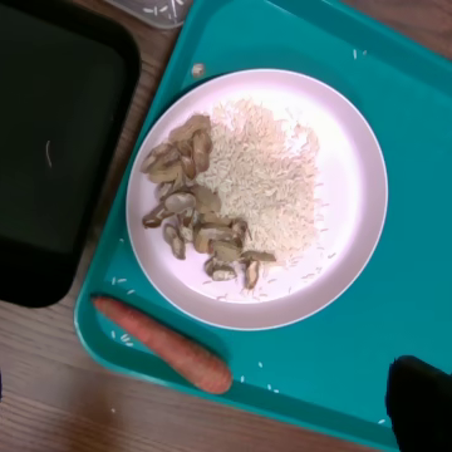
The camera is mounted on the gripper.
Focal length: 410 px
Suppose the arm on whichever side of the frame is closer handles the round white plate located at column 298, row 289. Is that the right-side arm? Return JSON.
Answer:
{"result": "yes"}
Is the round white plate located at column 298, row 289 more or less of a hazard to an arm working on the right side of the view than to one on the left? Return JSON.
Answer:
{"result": "more"}
